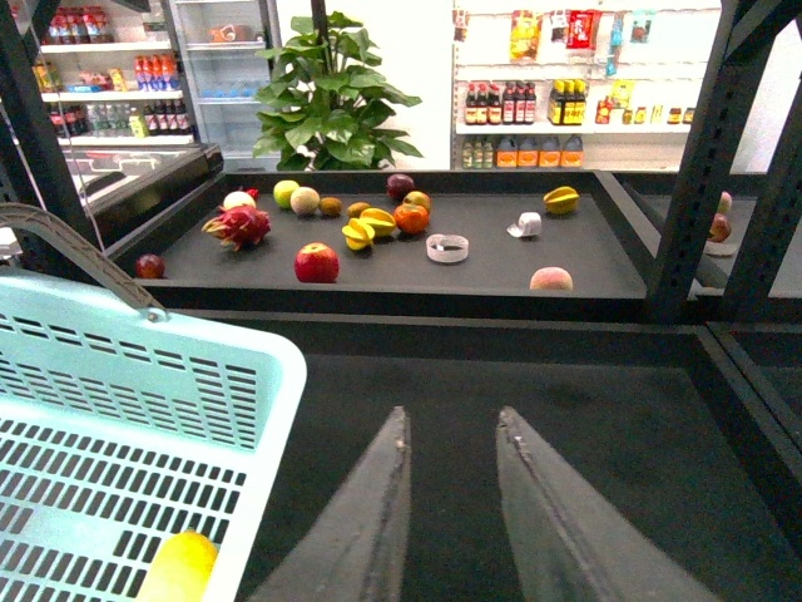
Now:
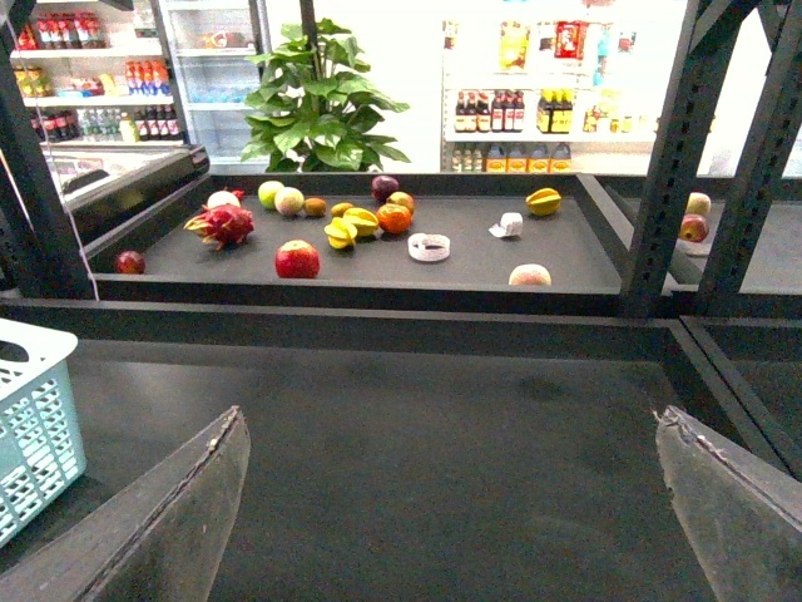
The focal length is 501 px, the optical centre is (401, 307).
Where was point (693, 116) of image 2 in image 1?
[726, 121]
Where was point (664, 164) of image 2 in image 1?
[694, 171]
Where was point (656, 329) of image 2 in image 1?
[682, 335]
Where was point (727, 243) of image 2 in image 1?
[756, 249]
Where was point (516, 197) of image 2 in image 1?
[533, 195]
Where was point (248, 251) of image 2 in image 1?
[265, 253]
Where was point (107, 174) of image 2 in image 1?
[124, 176]
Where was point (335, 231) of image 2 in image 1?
[352, 232]
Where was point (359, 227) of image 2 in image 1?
[376, 228]
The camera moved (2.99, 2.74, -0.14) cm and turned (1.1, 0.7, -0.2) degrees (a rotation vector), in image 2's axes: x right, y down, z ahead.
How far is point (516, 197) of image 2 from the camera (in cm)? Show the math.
Same point in image 1: (533, 195)
Lens distortion: small
Without the rotation = (533, 195) rotated by (-1.1, -0.7, 0.2) degrees = (526, 206)
Shift in x = 526 - 516 = 10 px
Pixels from centre = 526 - 401 = 125 px
Depth = (focal length × move right - pixels from centre × move ahead) / shift = (501 × 2.99 - 125 × (-0.14)) / 10 = (1497.99 - (-17.5)) / 10 = 1515.49 / 10 = 151.5 cm
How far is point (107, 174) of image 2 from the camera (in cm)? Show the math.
Same point in image 1: (124, 176)
Lens distortion: small
Without the rotation = (124, 176) rotated by (-1.1, -0.7, 0.2) degrees = (118, 184)
Shift in x = 118 - 107 = 11 px
Pixels from centre = 118 - 401 = -283 px
Depth = (focal length × move right - pixels from centre × move ahead) / shift = (501 × 2.99 - (-283) × (-0.14)) / 11 = (1497.99 - 39.62) / 11 = 1458.37 / 11 = 132.6 cm
